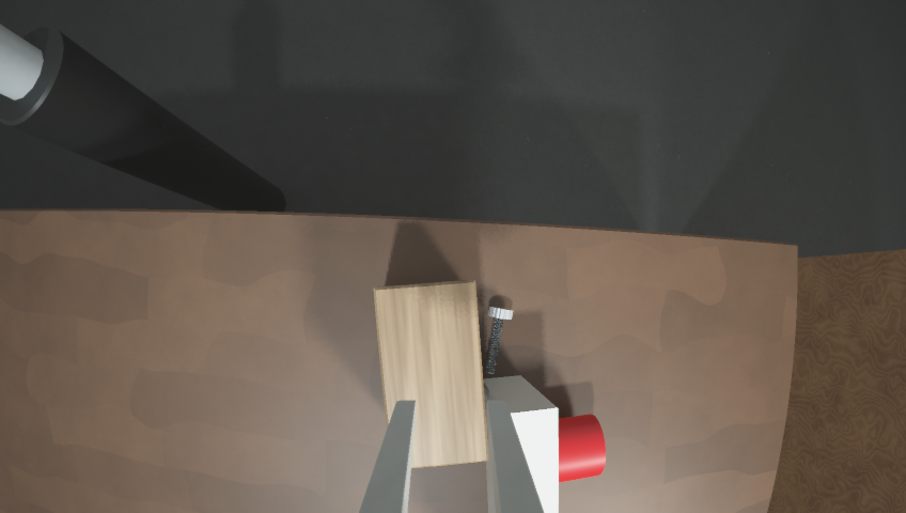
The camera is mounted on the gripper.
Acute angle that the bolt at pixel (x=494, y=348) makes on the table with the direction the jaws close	80°
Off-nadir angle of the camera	5°
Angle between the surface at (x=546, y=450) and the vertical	90°
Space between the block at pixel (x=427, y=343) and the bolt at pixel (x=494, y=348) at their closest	0.9 cm
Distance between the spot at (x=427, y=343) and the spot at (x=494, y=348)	7.4 cm
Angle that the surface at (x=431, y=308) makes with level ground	0°
